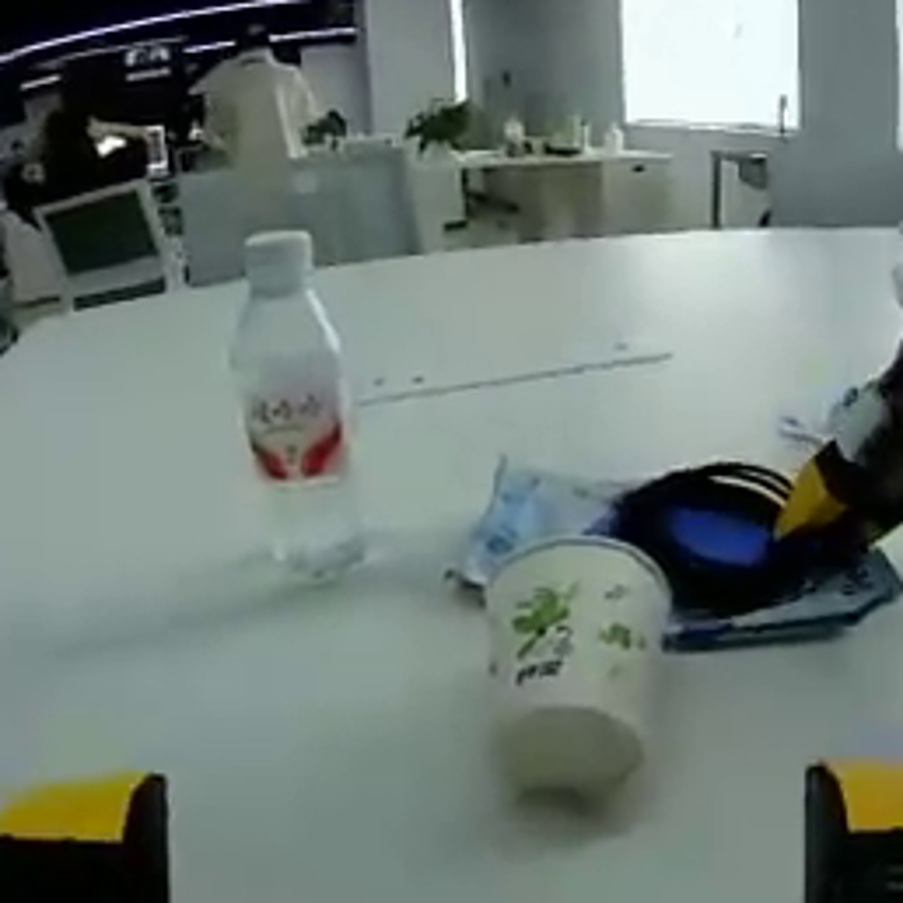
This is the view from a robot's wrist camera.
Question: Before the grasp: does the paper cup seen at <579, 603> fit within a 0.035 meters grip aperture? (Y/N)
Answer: N

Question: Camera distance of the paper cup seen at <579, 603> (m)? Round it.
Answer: I'd estimate 0.26 meters.

